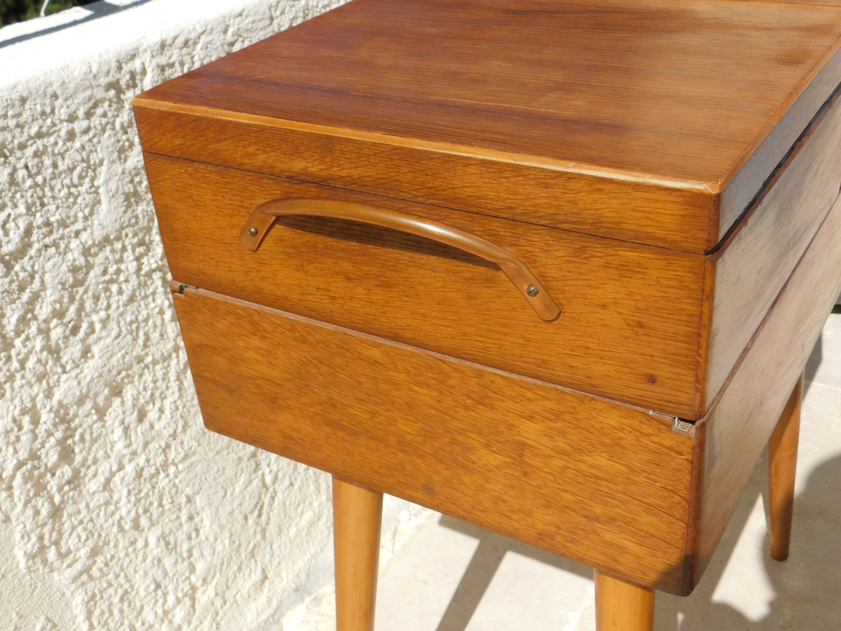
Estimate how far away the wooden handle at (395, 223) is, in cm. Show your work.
Opposite edges: (241, 231), (560, 308)
Actual span ~ 12.8 cm
Apparent span = sqrt((560 - 241)**2 + (308 - 231)**2) = 328 px
Focal length ~ 970 px
Distance = focal length * actual span / apparent span = 970 * 12.8 / 328 = 37.9 cm
